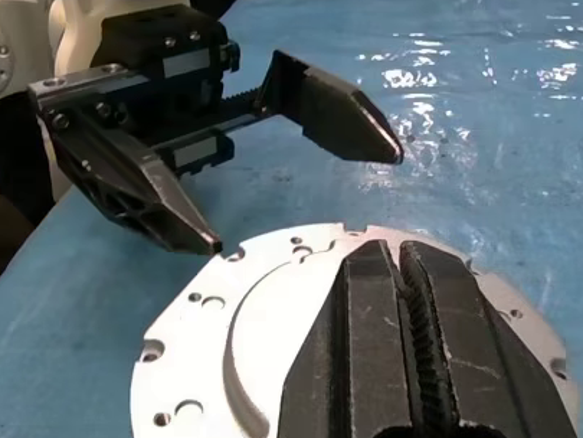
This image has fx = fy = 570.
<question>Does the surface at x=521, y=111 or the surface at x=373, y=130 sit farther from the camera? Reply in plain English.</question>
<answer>Of the pair the surface at x=521, y=111 and the surface at x=373, y=130, the one farther out is the surface at x=521, y=111.</answer>
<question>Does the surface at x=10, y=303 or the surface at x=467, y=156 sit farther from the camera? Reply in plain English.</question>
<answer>Of the pair the surface at x=10, y=303 and the surface at x=467, y=156, the one farther out is the surface at x=467, y=156.</answer>
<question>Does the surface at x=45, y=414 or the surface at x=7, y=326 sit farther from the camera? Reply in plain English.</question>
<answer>Of the pair the surface at x=45, y=414 and the surface at x=7, y=326, the one farther out is the surface at x=7, y=326.</answer>
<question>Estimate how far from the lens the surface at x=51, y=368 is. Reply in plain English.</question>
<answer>The surface at x=51, y=368 lies at roughly 18.8 cm from the camera.</answer>
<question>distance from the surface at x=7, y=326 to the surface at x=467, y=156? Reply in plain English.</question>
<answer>The vector from the surface at x=7, y=326 to the surface at x=467, y=156 has a length of 20.3 cm.</answer>
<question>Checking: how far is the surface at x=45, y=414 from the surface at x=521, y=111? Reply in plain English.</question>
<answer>From the surface at x=45, y=414 to the surface at x=521, y=111 it is 25.9 cm.</answer>
